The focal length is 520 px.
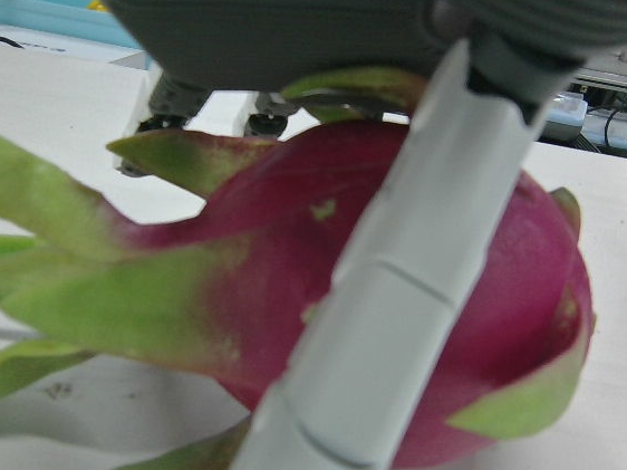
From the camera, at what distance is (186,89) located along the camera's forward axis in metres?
0.131

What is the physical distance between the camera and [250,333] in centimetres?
9.9

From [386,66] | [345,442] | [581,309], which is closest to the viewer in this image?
[345,442]

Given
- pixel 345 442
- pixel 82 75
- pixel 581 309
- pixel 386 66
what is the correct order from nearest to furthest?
pixel 345 442 < pixel 386 66 < pixel 581 309 < pixel 82 75

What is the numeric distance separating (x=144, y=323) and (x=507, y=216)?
0.074 metres

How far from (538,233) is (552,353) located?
27 mm

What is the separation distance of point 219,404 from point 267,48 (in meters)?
0.124

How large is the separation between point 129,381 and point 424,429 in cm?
10.6

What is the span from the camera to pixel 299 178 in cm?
10.3

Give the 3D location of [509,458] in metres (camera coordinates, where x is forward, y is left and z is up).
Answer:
(0.173, -0.066, -0.075)

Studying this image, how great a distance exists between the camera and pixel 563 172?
0.474 meters

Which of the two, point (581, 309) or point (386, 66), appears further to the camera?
point (581, 309)

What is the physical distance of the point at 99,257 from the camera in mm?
108

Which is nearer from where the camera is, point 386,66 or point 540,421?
point 386,66

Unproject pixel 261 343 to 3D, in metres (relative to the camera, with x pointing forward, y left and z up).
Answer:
(0.099, 0.010, -0.021)

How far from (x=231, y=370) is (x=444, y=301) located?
1.95 inches

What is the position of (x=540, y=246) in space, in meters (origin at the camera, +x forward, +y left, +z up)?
(0.106, -0.047, -0.002)

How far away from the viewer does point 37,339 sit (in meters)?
0.142

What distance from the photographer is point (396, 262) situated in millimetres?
69

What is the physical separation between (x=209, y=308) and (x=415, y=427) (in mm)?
53

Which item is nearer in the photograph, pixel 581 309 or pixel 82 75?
pixel 581 309

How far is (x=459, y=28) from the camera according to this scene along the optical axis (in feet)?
0.263

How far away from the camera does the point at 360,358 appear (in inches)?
2.66
